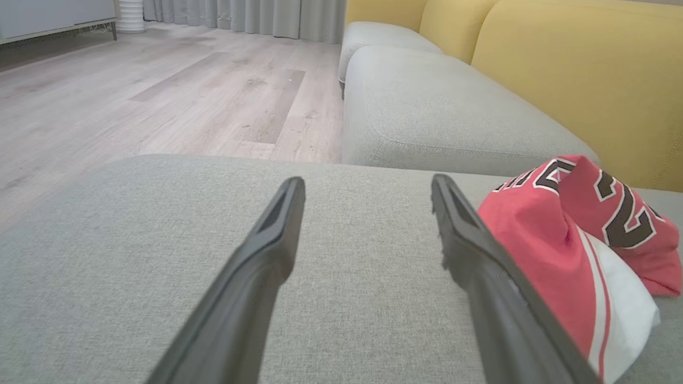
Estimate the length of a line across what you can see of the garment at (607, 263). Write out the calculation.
Physical span ~ 12.9 cm
Edges: (537, 168), (654, 325)
Span in the image = sqrt((654 - 537)**2 + (325 - 168)**2) = 196 px
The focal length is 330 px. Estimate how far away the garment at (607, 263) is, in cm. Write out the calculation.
Depth = focal length * physical span / span in the image = 330 * 12.9 / 196 = 21.7 cm
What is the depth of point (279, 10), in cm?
344.5
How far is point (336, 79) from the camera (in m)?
2.273
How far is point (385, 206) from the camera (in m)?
0.368
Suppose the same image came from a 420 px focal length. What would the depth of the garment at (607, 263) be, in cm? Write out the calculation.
Depth = focal length * physical span / span in the image = 420 * 12.9 / 196 = 27.6 cm
